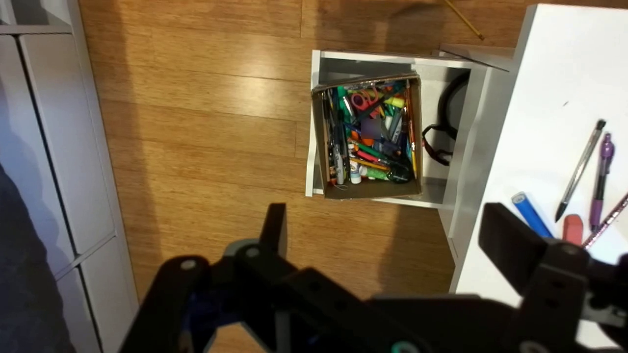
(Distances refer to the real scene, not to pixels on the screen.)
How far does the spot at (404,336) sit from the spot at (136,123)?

Around 5.0 feet

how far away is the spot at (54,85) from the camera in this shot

Around 3.9 feet

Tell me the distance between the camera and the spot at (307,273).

Around 0.3 feet

